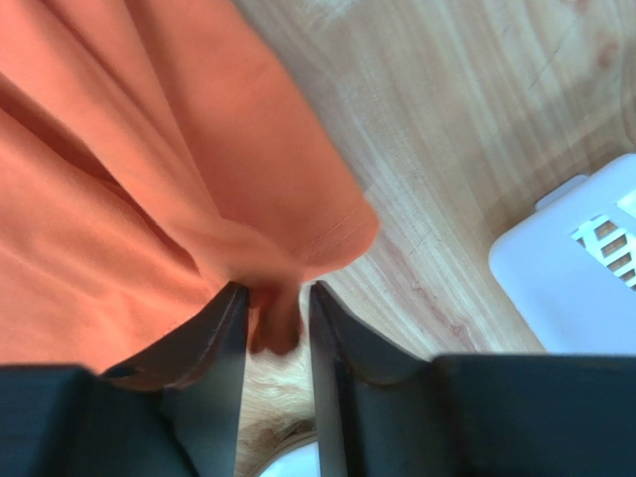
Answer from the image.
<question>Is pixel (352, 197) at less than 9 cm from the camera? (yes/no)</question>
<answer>No.</answer>
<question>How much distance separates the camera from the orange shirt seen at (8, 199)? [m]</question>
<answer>0.135 m.</answer>
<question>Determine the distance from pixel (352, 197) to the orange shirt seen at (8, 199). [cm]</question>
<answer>12.5 cm.</answer>
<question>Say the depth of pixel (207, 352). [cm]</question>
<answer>8.2 cm.</answer>
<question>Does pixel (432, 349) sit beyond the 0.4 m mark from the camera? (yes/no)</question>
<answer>No.</answer>
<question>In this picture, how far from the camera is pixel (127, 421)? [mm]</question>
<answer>42 mm.</answer>
